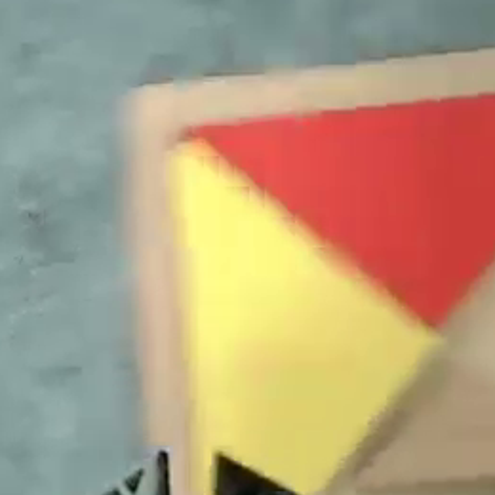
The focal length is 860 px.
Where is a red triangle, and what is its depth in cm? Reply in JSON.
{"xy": [423, 187], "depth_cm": 17.7}
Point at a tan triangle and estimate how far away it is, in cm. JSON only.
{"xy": [469, 431], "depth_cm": 18.0}
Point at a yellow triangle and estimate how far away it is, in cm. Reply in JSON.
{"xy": [299, 351], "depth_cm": 17.4}
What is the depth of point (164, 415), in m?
0.173
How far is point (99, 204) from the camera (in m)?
0.188
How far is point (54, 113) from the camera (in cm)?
18.9
